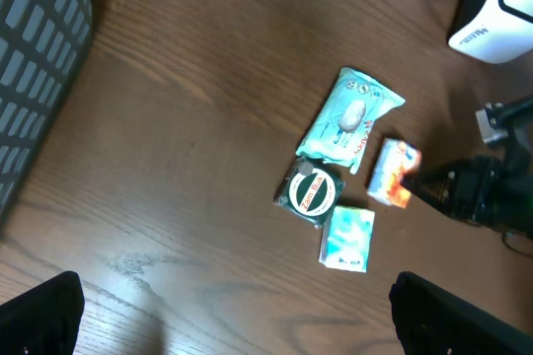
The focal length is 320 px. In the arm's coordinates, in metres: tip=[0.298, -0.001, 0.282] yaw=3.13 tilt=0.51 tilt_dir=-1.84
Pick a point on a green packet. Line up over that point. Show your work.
Green packet: at (309, 191)
Where the gripper would land: (198, 214)
Offset right in the image ≈ 0.128 m
Offset up in the image ≈ 0.029 m
Image right, in the arm's axes = (cos(yaw), sin(yaw)) = (cos(3.13), sin(3.13)) = (-1.000, 0.012)
Image up, in the arm's axes = (-sin(yaw), cos(yaw)) = (-0.012, -1.000)
Move = offset right × image right + offset up × image up = 0.128 × (-1.000, 0.012) + 0.029 × (-0.012, -1.000) = (-0.128, -0.027) m
New position = tip + move = (0.298, -0.001) + (-0.128, -0.027) = (0.170, -0.028) m
Distance to move = √((-0.128)² + (-0.027)²) = 0.131 m
Already lined up (within 0.02 m)? 0.131 ≥ 0.02, so no
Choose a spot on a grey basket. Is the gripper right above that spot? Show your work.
Grey basket: at (2, 48)
Where the gripper would land: (198, 214)
Offset right in the image ≈ -0.139 m
Offset up in the image ≈ 0.122 m
Image right, in the arm's axes = (cos(yaw), sin(yaw)) = (cos(3.13), sin(3.13)) = (-1.000, 0.012)
Image up, in the arm's axes = (-sin(yaw), cos(yaw)) = (-0.012, -1.000)
Move = offset right × image right + offset up × image up = -0.139 × (-1.000, 0.012) + 0.122 × (-0.012, -1.000) = (0.138, -0.124) m
New position = tip + move = (0.298, -0.001) + (0.138, -0.124) = (0.436, -0.125) m
Distance to move = √(0.138² + (-0.124)²) = 0.186 m
Lined up (within 0.02 m)? 0.186 ≥ 0.02, so no
